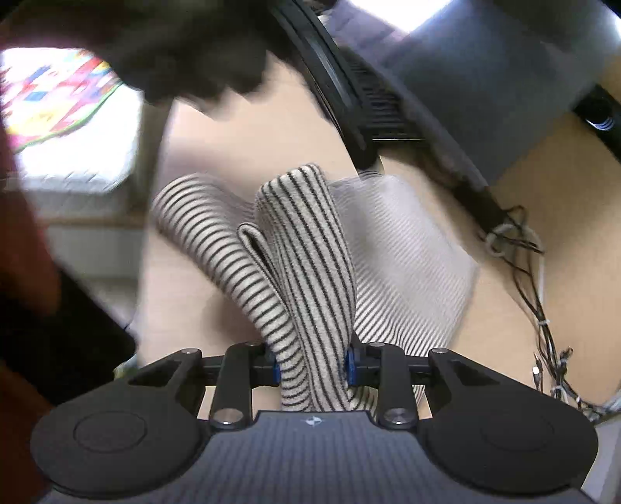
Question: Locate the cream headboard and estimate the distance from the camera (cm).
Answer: I'd need a view that shows the cream headboard, and this one doesn't.

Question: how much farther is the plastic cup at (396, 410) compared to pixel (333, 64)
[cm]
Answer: This image doesn't seem to have a plastic cup in it.

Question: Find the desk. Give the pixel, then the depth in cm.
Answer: (248, 140), 28.6 centimetres

